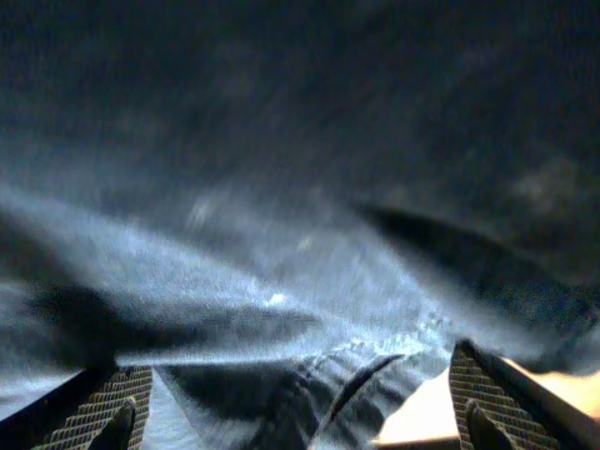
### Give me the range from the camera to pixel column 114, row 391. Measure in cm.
7.7

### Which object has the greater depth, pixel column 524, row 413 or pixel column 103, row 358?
pixel column 103, row 358

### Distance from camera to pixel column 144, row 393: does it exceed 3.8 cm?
yes

